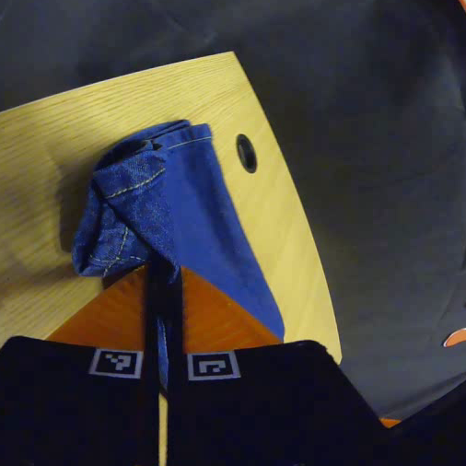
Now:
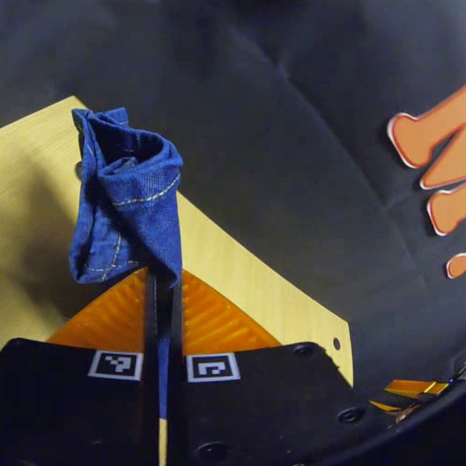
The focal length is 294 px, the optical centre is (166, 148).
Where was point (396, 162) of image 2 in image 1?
out of view
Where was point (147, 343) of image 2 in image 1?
on the gripper
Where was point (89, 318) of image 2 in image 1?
on the gripper
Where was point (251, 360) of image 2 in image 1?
on the gripper
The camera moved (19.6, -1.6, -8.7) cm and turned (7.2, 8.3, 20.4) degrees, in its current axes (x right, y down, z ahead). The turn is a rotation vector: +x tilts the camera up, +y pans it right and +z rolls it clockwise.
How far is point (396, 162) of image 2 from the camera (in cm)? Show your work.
Same point in image 1: out of view, so can't triangulate
Depth ≈ 41.1 cm
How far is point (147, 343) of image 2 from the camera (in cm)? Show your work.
Same point in image 1: it moves with the camera, so can't triangulate
Depth ≈ 7.0 cm
